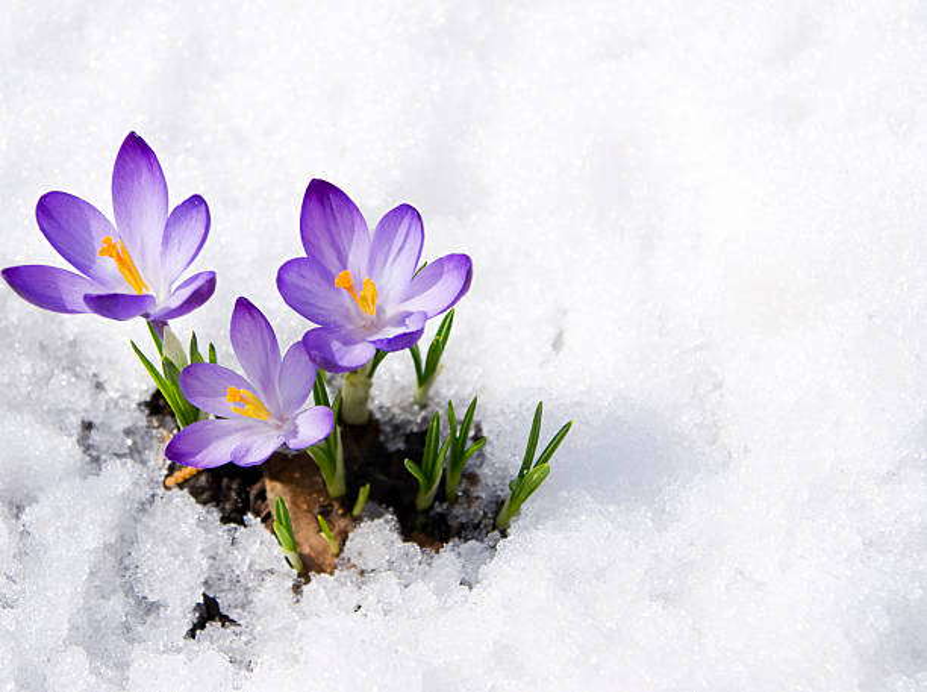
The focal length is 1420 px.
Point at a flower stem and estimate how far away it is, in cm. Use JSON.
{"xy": [330, 464], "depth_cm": 44.9}
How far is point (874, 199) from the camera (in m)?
0.499
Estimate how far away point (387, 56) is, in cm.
55.4
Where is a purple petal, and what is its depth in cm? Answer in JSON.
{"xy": [140, 203], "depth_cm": 40.9}
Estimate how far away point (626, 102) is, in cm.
54.5
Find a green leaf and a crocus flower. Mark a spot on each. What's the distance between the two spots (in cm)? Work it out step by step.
Green leaf: at (162, 386), depth ~ 44.6 cm
Crocus flower: at (364, 280), depth ~ 41.0 cm
Gap in the image plane ~ 7.3 cm
Depth gap = 44.6 - 41.0 = 3.6 cm
Distance = sqrt(gap in the image plane**2 + depth gap**2) = sqrt(7.3**2 + 3.6**2) = 8.1 cm
